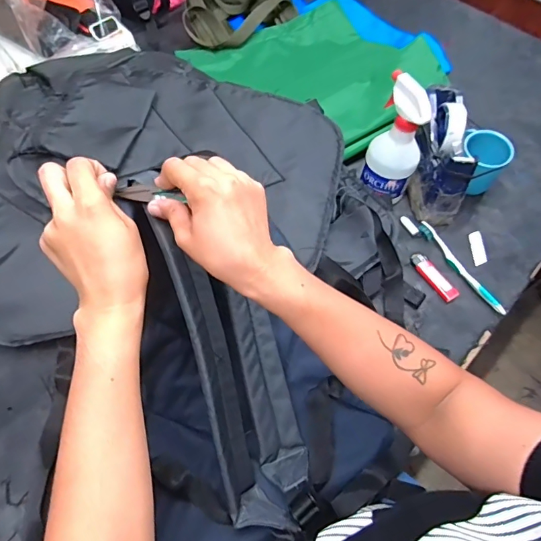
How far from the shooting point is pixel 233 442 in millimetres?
419

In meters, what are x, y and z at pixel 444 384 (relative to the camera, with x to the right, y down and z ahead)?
(0.144, 0.095, 0.341)

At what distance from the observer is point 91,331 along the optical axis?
1.012 feet

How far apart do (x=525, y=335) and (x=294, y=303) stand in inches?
56.84

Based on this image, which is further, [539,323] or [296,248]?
[539,323]

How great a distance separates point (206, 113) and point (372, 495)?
1.817 feet

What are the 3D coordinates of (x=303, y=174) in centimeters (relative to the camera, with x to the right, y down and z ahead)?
(4.9, -14.3, 61.2)

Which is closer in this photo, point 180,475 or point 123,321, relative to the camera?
point 123,321

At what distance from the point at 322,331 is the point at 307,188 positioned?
31.5 centimetres

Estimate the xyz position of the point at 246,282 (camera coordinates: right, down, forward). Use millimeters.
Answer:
(-19, 9, 322)

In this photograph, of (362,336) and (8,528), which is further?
(8,528)

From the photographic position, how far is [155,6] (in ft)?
2.826

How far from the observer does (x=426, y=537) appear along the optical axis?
0.252 metres

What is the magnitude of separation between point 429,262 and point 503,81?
1.764 ft

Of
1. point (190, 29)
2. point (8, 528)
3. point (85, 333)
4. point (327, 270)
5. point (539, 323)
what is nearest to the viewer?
point (85, 333)

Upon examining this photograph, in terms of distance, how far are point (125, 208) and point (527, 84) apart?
35.81 inches

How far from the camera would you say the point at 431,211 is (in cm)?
65.1

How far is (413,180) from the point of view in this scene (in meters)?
0.676

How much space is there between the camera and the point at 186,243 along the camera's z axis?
0.320m

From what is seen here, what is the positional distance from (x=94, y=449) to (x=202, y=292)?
166 mm

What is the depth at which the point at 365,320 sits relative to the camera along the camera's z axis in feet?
1.137

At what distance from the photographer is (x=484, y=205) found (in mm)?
687

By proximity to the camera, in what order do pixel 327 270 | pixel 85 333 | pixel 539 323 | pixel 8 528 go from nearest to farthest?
pixel 85 333 < pixel 8 528 < pixel 327 270 < pixel 539 323
